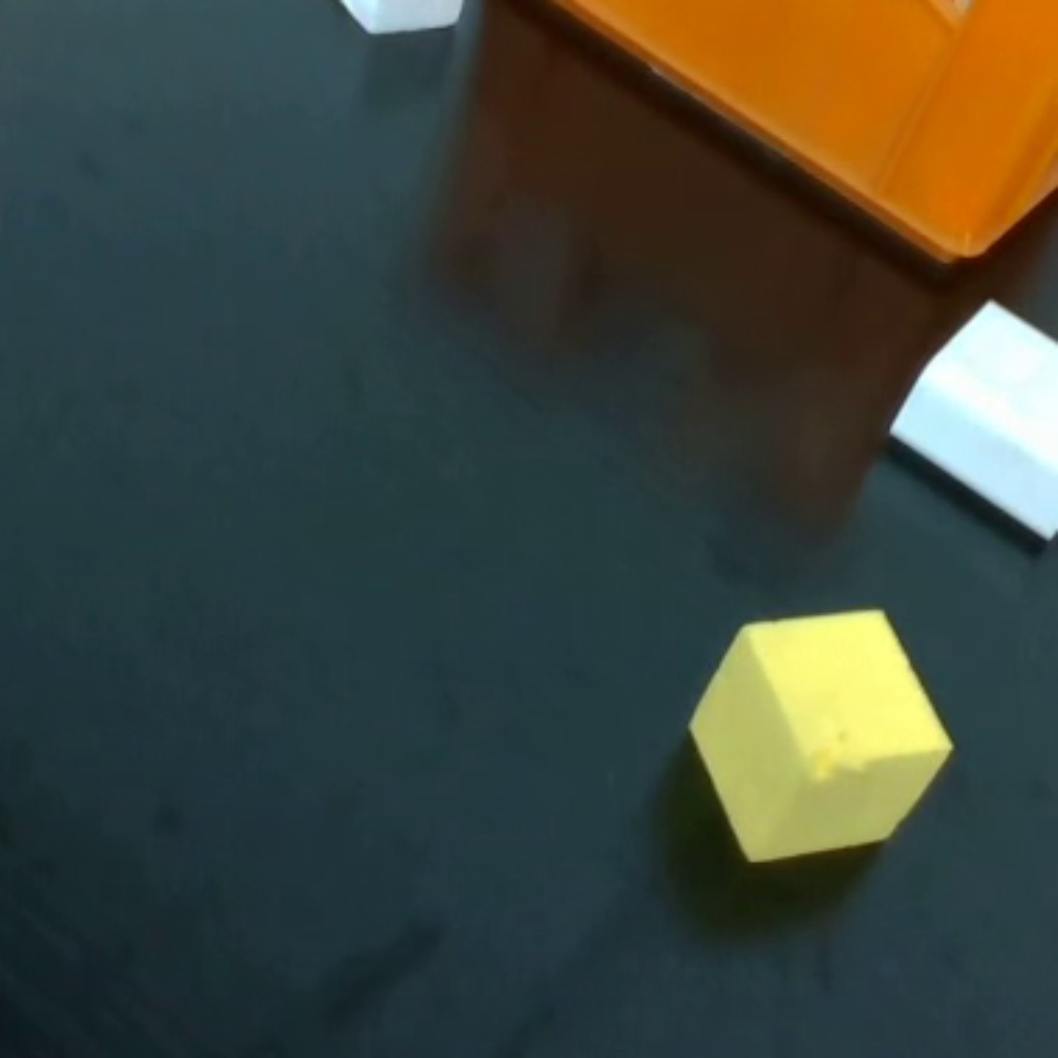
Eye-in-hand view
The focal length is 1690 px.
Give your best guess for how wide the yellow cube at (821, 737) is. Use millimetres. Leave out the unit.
49

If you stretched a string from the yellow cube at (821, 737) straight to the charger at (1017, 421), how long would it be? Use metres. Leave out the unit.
0.137

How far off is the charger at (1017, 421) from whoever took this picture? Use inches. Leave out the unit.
17.2

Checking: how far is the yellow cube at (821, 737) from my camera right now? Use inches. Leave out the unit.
13.1

